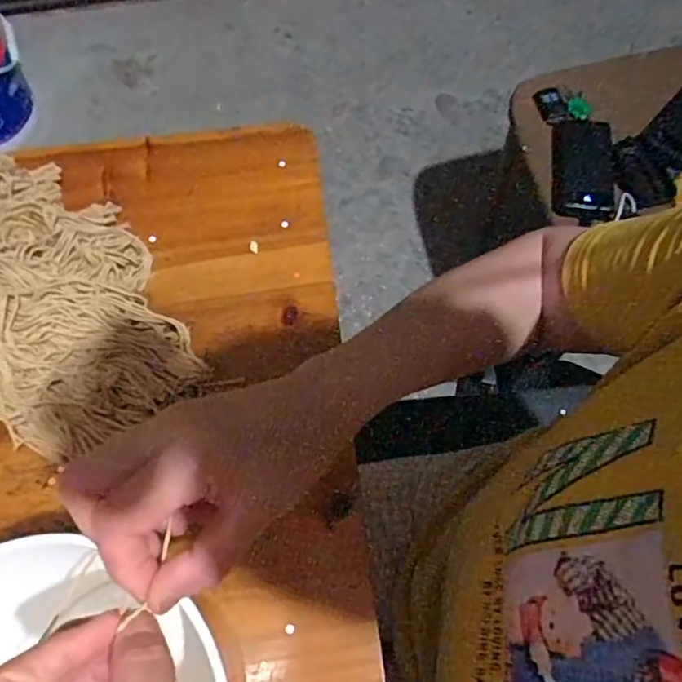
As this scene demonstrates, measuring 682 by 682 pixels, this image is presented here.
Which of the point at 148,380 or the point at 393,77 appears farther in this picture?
the point at 393,77

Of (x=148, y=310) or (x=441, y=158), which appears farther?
(x=441, y=158)

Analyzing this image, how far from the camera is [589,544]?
0.274 meters

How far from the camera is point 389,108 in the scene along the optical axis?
1.400 meters

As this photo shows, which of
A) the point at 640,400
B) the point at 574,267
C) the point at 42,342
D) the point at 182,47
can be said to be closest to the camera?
the point at 640,400

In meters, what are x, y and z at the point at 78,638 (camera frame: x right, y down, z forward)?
(-0.101, 0.114, 0.223)

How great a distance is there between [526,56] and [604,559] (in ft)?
4.965

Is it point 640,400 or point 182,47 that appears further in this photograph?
point 182,47

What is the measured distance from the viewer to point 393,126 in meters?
1.359

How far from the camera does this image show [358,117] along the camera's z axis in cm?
136.9

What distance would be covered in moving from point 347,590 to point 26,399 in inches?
9.72

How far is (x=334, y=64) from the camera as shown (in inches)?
57.47

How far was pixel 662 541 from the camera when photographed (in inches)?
9.32

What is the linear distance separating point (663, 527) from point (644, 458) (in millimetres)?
31

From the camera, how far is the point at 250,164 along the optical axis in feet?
1.635

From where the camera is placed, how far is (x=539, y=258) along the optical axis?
0.380 metres

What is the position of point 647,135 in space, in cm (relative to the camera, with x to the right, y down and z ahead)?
(44.9, -30.1, 85.5)

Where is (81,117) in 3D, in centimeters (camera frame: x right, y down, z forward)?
(-69.9, -60.2, 156.6)

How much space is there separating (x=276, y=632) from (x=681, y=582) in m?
0.244

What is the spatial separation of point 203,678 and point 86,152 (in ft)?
1.382

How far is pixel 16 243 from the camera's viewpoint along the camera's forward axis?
45.0 centimetres

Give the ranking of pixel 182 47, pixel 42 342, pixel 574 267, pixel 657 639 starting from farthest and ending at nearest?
pixel 182 47, pixel 42 342, pixel 574 267, pixel 657 639

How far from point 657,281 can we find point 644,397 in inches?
2.36
